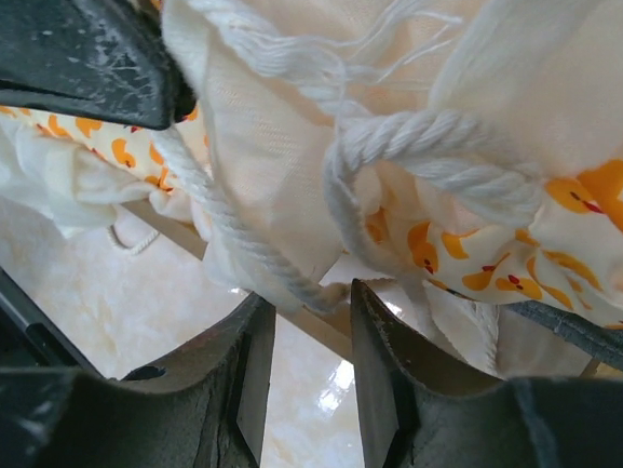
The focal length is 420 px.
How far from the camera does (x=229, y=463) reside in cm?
7.7

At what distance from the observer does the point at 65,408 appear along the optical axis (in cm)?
3.4

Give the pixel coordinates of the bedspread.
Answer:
(584, 209)

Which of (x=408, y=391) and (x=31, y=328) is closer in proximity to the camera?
(x=408, y=391)

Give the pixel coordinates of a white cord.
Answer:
[431,144]

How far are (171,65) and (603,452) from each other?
0.08m

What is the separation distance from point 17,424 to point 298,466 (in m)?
0.30

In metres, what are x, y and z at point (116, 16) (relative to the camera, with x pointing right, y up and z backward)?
(-0.034, 0.038, -0.074)

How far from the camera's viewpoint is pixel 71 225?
249mm

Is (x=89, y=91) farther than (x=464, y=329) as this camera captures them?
No

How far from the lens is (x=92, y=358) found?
1.201 feet

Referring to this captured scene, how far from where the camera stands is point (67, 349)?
0.38m

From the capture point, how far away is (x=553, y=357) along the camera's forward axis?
235 mm

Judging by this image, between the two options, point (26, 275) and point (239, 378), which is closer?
point (239, 378)

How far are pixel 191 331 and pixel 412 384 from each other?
28.5 cm

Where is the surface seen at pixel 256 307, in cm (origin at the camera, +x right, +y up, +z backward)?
(-1.5, -2.1, -12.0)

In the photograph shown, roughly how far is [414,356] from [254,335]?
3.8 cm

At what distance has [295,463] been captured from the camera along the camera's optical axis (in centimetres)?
29.2

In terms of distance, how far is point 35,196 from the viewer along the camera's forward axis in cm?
27.4
